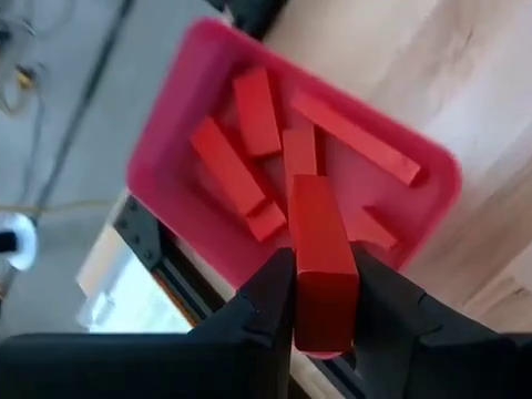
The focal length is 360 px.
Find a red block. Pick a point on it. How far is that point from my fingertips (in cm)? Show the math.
Where the fingertips would meet: at (321, 265), depth ≈ 11.0 cm
Red block: at (381, 154), depth ≈ 20.7 cm
Ahead = object depth - fingertip depth = 20.7 - 11.0 = 9.7 cm
Right of the fingertips ≈ 4.4 cm
Down from the fingertips ≈ -4.7 cm
Distance = √(ahead² + right² + down²) = √(9.7² + 4.4² + (-4.7)²) = 11.6 cm
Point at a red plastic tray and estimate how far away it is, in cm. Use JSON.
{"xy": [170, 183], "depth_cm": 27.0}
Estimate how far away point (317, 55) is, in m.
0.251
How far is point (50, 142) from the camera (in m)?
1.844
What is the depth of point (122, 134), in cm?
159.1
